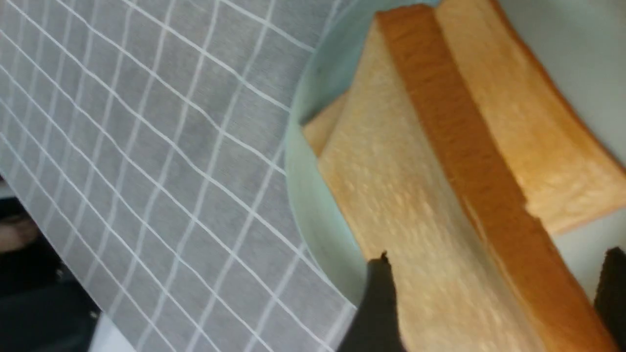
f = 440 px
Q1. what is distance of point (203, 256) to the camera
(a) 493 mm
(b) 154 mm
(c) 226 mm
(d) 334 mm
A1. (d) 334 mm

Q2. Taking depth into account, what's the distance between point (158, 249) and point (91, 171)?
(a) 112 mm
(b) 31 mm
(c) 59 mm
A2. (a) 112 mm

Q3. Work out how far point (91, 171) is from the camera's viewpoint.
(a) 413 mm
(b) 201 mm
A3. (a) 413 mm

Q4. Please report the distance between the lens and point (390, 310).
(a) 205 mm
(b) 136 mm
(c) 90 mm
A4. (c) 90 mm

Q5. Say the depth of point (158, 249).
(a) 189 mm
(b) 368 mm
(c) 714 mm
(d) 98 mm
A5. (b) 368 mm

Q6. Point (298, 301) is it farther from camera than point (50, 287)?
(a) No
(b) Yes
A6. (a) No

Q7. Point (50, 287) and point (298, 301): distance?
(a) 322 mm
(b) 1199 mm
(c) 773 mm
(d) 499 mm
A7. (a) 322 mm

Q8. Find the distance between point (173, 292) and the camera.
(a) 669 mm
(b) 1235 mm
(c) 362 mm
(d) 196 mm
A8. (c) 362 mm

